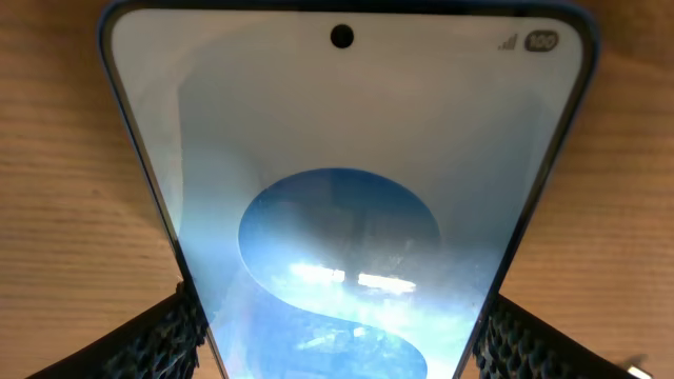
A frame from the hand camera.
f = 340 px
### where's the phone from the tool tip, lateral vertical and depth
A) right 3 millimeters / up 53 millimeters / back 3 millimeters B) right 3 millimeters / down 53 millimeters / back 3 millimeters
A) right 3 millimeters / up 53 millimeters / back 3 millimeters

